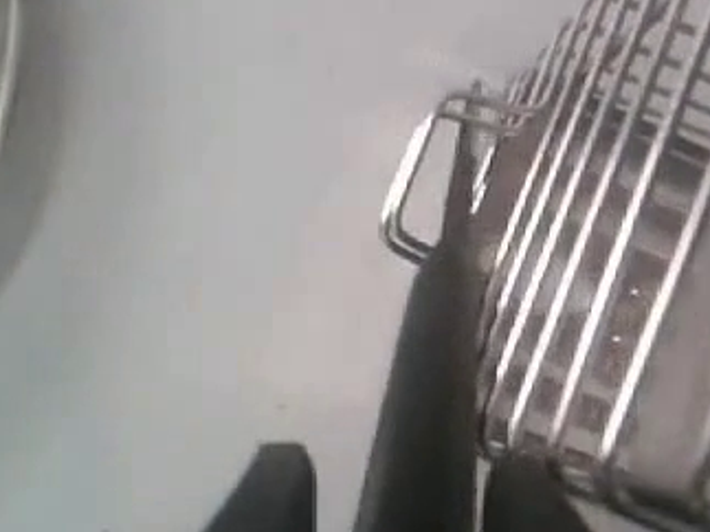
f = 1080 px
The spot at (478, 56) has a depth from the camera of 12.4 in.
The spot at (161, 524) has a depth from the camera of 11.2 in.
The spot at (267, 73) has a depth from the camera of 12.1 in.
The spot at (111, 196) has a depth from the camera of 11.6 in.
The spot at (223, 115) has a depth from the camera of 11.9 in.
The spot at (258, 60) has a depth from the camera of 12.1 in.
